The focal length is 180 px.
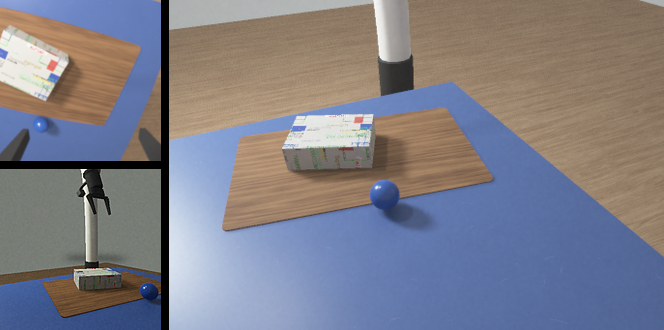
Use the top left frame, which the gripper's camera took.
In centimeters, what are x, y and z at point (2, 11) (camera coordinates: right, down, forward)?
(-15.9, -13.5, 31.8)

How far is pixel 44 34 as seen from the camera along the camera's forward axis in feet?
1.156

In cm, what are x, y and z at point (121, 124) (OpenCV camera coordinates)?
(12.2, 13.5, 51.3)

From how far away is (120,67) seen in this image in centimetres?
40.8

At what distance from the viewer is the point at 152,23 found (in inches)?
14.25

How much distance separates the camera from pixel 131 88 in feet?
1.463

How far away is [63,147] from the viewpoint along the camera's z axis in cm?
54.0

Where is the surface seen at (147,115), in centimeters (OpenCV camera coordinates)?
(72.3, 38.7, 180.9)

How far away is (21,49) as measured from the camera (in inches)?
12.56

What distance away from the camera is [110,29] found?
0.361 m

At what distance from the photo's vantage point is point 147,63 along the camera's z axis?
413 mm

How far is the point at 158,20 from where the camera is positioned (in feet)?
1.178
